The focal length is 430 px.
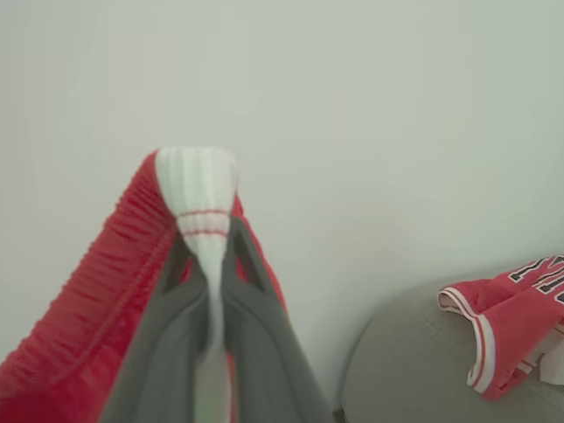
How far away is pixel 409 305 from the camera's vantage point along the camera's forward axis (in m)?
0.63

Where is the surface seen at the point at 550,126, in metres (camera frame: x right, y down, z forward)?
(0.458, -0.148, 0.778)

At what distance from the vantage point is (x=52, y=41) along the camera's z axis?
12.79 inches

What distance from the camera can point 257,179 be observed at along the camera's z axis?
0.50m

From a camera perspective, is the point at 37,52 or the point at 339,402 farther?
the point at 339,402

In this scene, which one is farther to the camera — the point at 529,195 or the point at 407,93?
the point at 529,195

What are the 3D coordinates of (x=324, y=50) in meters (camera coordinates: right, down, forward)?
(0.049, -0.181, 0.476)

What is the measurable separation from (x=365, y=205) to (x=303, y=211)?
0.10 m

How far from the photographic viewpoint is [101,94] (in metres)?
0.37

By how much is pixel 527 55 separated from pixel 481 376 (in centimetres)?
47.2

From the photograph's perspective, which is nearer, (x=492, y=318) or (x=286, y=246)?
(x=492, y=318)

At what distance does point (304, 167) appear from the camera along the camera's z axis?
0.53 metres

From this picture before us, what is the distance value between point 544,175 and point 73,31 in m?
0.82

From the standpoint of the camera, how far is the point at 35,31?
12.42 inches

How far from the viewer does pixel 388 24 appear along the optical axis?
20.01 inches

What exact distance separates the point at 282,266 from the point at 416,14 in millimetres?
358

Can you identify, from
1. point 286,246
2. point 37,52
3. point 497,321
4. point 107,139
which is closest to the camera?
point 37,52

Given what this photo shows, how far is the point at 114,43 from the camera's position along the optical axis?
1.159ft

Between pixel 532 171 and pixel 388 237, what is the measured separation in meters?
0.33

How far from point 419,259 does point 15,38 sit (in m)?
0.64

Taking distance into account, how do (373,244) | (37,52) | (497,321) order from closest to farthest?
(37,52) < (497,321) < (373,244)

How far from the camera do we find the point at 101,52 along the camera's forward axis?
35.0cm

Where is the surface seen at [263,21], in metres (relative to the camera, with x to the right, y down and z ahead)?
(-0.017, -0.194, 0.422)
